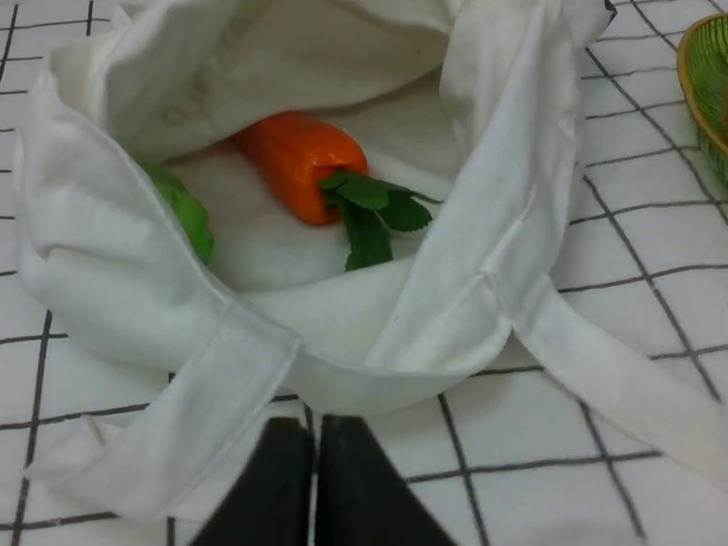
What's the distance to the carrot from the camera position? about 35.2 centimetres
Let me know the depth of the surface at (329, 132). about 36.6 centimetres
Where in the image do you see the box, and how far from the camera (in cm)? I can't spot any box.
